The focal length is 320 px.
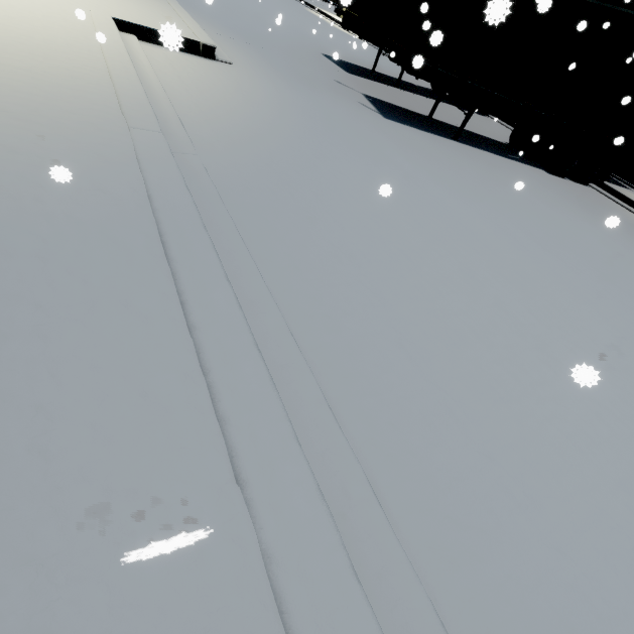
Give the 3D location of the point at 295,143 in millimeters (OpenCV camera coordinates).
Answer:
(-358, -2943, 5474)

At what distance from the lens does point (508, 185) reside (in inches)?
324

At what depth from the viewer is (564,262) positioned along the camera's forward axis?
5.74 meters

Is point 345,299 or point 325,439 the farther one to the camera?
point 345,299

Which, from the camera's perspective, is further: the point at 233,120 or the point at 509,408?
the point at 233,120

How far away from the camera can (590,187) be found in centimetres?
1192

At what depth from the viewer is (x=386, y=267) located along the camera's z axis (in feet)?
12.3

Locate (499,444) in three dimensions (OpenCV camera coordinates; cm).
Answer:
(144, 100, 253)

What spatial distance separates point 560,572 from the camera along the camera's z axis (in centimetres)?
201

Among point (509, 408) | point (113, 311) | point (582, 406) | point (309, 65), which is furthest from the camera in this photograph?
point (309, 65)

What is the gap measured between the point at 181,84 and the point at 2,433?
639 cm

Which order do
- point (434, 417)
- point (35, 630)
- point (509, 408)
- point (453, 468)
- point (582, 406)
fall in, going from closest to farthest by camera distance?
point (35, 630) → point (453, 468) → point (434, 417) → point (509, 408) → point (582, 406)

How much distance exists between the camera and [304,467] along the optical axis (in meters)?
1.66

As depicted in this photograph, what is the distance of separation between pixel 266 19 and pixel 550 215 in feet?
50.5

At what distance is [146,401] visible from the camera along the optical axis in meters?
1.66

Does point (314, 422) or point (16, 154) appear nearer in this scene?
point (314, 422)

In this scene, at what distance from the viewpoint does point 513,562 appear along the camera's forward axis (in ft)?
6.42

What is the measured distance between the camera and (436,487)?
213 centimetres

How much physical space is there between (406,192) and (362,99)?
5.98 m

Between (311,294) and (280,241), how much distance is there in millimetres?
811

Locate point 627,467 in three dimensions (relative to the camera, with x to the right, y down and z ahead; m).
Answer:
(2.71, 1.31, 2.80)

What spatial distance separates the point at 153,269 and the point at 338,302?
5.15 feet

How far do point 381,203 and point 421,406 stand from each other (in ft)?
11.3
